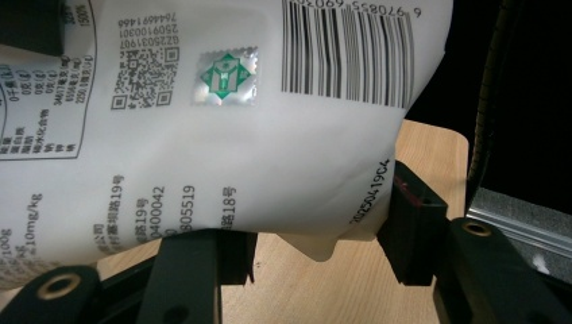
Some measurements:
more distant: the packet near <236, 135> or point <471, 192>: point <471, 192>
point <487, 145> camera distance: 0.24 metres
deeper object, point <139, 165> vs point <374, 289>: point <374, 289>
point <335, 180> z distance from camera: 0.06 metres
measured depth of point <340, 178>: 0.07 metres
